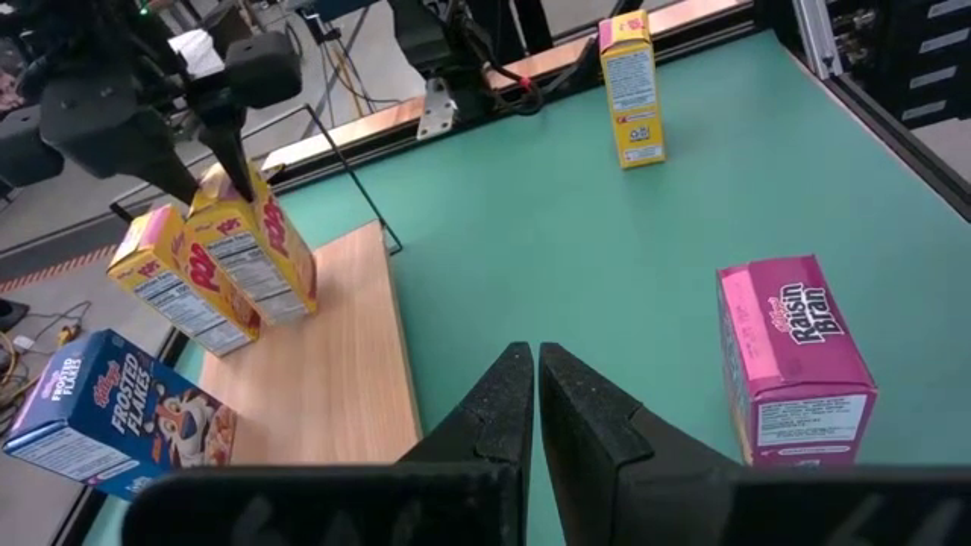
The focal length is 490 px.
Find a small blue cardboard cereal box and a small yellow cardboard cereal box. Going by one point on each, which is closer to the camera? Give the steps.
Small blue cardboard cereal box: at (119, 423), depth ≈ 28.9 cm
Small yellow cardboard cereal box: at (248, 235), depth ≈ 37.7 cm
Depths: 28.9 < 37.7
Closer to the camera: small blue cardboard cereal box
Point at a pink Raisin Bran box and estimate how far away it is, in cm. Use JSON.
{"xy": [800, 387], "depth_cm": 18.2}
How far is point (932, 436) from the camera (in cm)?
25.7
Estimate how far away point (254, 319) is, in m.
0.455
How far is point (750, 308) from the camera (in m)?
0.208
